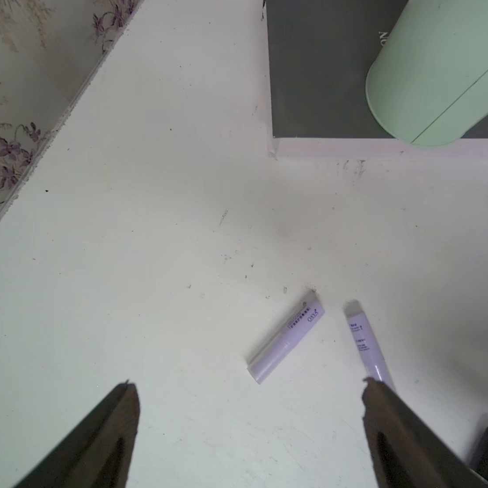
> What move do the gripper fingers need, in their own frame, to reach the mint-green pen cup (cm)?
13.3 cm to the right; 10.8 cm up; 13.7 cm forward
